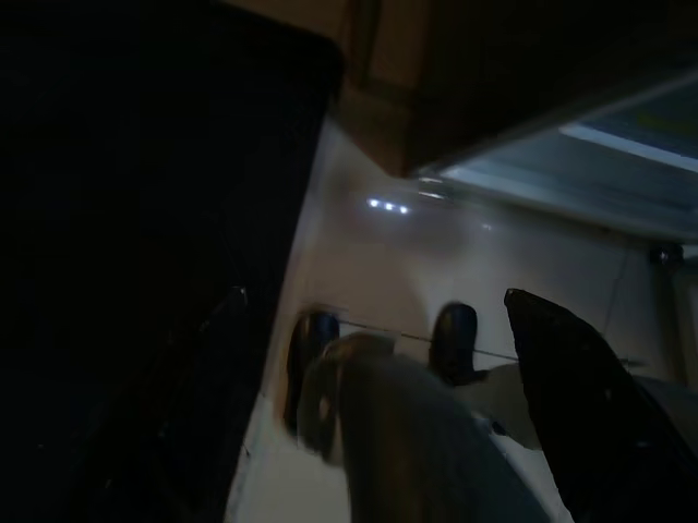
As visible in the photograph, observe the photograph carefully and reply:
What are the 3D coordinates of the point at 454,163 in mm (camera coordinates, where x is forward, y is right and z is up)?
(568, 130, 123)

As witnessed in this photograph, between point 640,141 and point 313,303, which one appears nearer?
point 640,141

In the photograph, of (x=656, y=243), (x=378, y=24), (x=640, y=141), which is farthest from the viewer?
(x=656, y=243)

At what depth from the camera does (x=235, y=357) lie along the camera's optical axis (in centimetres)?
9.6

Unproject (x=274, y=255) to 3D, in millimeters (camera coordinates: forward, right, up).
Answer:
(673, -119, 8)

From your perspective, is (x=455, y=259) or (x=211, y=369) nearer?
(x=211, y=369)

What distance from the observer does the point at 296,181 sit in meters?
0.69

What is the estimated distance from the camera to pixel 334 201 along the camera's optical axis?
0.69 m

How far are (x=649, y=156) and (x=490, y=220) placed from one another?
0.31 m

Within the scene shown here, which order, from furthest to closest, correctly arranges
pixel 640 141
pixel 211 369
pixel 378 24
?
pixel 378 24, pixel 640 141, pixel 211 369

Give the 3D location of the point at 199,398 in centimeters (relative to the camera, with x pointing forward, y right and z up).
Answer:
(7.6, -2.6, -2.4)

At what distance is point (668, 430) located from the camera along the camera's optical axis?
0.07m

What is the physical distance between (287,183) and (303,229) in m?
0.07

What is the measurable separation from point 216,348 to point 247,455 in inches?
25.62

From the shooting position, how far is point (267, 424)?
669mm

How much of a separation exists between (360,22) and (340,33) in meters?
0.06

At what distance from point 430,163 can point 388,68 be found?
17.9cm

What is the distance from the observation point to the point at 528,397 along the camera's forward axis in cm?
9.7

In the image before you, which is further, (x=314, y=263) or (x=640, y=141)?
(x=314, y=263)

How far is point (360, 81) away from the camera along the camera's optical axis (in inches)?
27.54

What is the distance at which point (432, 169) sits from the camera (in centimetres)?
62.6

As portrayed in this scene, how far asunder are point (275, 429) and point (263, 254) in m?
0.27

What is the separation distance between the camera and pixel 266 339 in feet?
2.17
